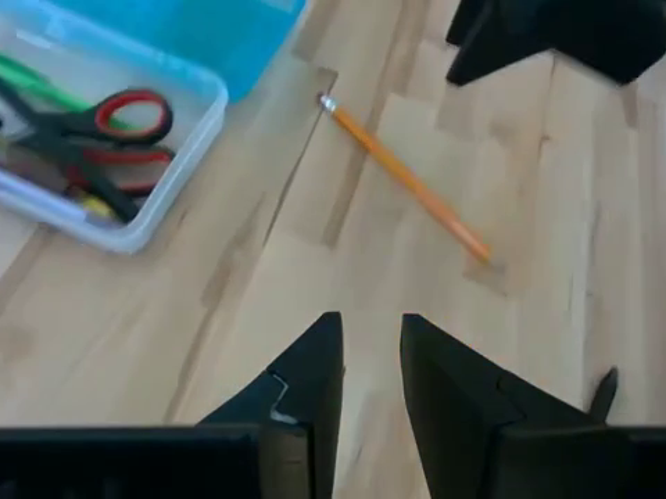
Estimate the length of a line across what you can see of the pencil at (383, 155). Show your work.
Physical size ≈ 18.9 cm
Edge pixels: (320, 94), (490, 260)
Apparent size = sqrt((490 - 320)^2 + (260 - 94)^2) = 238 px
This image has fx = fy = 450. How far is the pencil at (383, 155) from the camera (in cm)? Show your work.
Depth = focal length * physical size / apparent size = 450 * 18.9 / 238 = 35.7 cm
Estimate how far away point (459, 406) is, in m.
0.07
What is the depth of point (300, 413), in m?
0.06
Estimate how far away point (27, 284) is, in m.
0.26
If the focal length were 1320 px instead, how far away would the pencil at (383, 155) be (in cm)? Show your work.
Depth = focal length * physical size / apparent size = 1320 * 18.9 / 238 = 104.8 cm
